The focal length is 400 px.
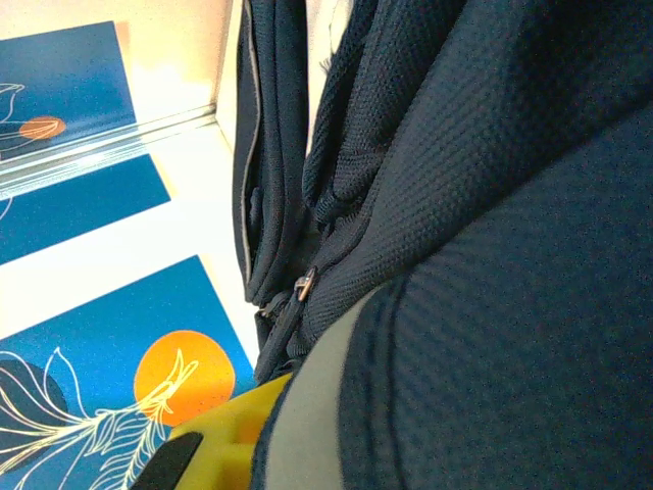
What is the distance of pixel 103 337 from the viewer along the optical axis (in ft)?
2.119

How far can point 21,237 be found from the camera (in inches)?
24.99

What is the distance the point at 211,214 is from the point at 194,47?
283mm

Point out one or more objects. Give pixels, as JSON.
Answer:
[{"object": "student bag", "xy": [490, 204]}]

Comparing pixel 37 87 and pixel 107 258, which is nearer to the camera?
pixel 37 87

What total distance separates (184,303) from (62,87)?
0.370m

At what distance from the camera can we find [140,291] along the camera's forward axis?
26.66 inches

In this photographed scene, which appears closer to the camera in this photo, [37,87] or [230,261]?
[37,87]

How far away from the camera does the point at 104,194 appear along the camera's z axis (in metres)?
0.687

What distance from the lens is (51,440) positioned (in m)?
0.597

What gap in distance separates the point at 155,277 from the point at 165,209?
12.2cm

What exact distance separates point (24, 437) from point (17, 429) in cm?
1.6

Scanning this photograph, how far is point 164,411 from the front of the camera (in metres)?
0.654

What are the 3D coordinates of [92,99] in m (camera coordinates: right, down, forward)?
(-0.339, -0.212, 0.580)

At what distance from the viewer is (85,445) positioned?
0.609 m

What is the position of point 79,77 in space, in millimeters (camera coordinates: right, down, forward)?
(-326, -223, 527)

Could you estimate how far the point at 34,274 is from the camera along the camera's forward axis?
0.632 m

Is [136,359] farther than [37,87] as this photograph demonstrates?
Yes
